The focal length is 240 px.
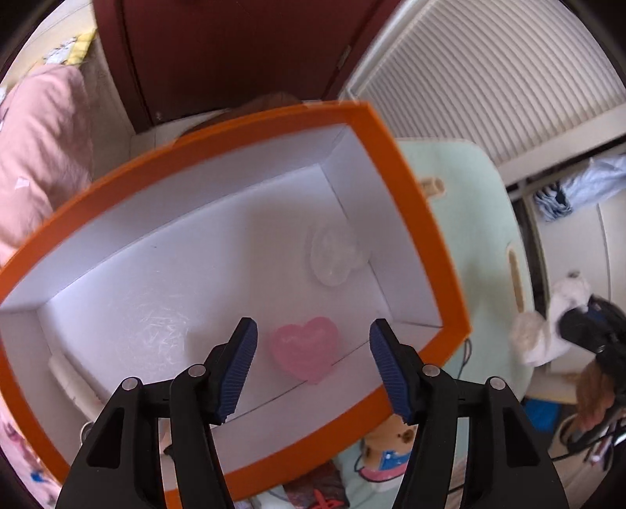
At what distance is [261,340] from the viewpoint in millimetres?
131

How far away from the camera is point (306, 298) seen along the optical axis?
142 millimetres

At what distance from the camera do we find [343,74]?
0.678 m

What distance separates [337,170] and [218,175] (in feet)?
0.233

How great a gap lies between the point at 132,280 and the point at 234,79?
0.771 m

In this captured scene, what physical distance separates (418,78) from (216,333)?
2.538 feet

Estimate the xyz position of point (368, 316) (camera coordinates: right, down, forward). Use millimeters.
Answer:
(37, 36, 152)

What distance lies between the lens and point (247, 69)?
0.556 m

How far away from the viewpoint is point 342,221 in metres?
0.154

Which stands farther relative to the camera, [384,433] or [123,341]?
[384,433]

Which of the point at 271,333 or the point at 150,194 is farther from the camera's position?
the point at 271,333

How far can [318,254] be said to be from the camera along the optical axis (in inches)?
5.78

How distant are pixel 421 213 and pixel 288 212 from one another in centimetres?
7.7

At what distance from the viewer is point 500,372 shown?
0.654 feet

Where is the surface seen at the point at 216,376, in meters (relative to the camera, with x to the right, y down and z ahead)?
(-0.032, 0.039, 0.071)

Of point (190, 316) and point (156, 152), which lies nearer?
point (156, 152)

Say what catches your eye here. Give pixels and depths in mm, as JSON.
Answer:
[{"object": "pink heart", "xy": [307, 346], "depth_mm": 133}]

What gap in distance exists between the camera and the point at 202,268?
0.125 metres
